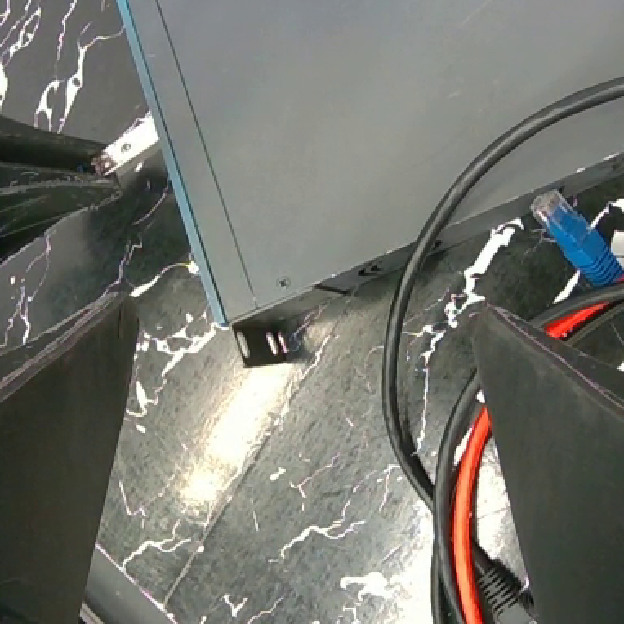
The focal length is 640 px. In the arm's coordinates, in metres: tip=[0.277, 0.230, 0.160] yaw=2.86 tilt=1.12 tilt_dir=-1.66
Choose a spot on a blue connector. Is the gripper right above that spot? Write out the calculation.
Blue connector: at (580, 240)
Where the gripper would land: (419, 346)
Offset right in the picture ~ 0.068 m
Offset up in the picture ~ 0.035 m
Picture right, in the arm's axes = (cos(yaw), sin(yaw)) = (cos(2.86), sin(2.86)) = (-0.961, 0.278)
Picture up, in the arm's axes = (-sin(yaw), cos(yaw)) = (-0.278, -0.961)
Move = offset right * picture right + offset up * picture up = 0.068 * (-0.961, 0.278) + 0.035 * (-0.278, -0.961) = (-0.075, -0.015) m
Goal = tip + move = (0.277, 0.230) + (-0.075, -0.015) = (0.202, 0.215) m
Length of the move = sqrt((-0.075)**2 + (-0.015)**2) = 0.076 m
Lined up (within 0.02 m)? 0.076 >= 0.02, so no
